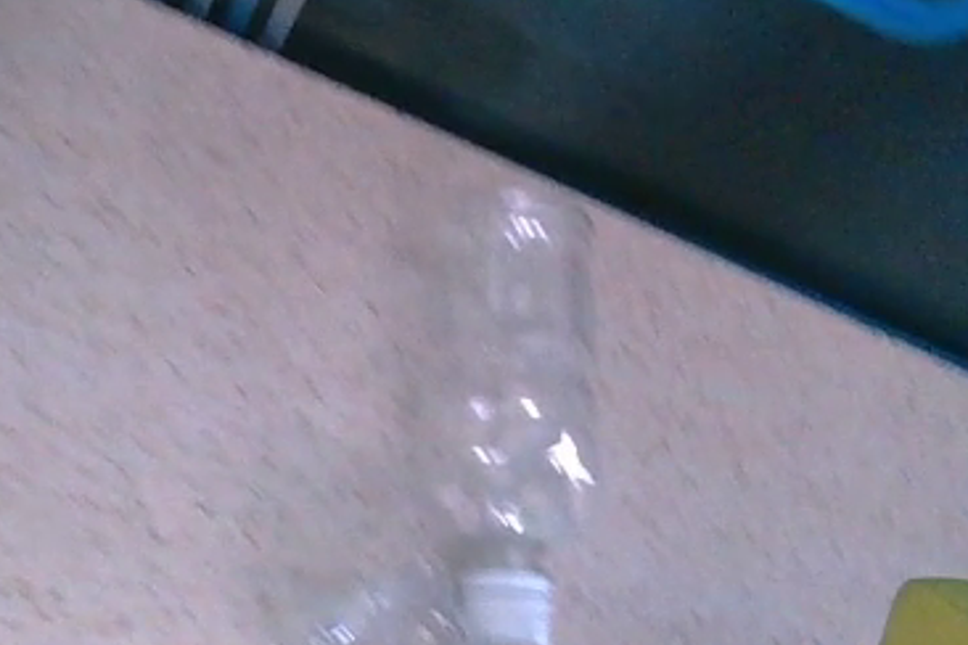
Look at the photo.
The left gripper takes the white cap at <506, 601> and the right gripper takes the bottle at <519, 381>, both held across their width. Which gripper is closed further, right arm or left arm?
left arm
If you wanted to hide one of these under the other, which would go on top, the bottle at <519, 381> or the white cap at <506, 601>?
the bottle
